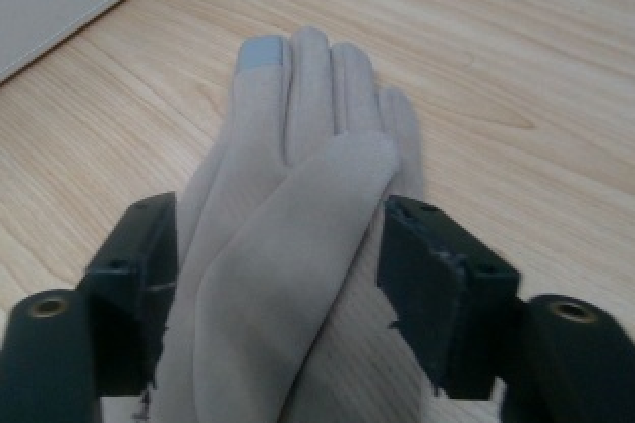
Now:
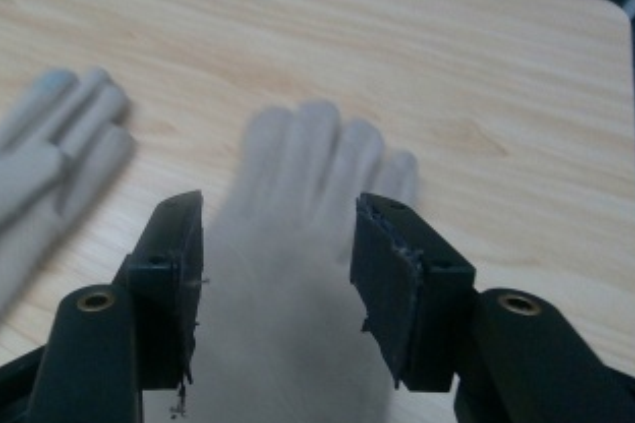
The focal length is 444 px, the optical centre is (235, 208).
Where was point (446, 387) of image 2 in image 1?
on the gripper
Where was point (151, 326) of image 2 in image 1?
on the gripper
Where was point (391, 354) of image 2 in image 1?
on the gripper
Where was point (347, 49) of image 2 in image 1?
out of view
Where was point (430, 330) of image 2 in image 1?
on the gripper
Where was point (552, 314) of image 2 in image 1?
on the gripper
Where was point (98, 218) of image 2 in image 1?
out of view
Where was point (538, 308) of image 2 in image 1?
on the gripper
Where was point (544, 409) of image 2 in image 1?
on the gripper
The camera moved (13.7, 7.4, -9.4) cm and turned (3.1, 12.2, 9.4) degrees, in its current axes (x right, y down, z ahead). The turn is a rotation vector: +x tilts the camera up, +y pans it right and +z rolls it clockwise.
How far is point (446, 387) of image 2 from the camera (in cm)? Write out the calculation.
Match in image 1: it moves with the camera, so can't triangulate
Depth by eye: about 7.7 cm
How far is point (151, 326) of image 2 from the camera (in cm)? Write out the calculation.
Match in image 1: it moves with the camera, so can't triangulate
Depth by eye: about 7.5 cm
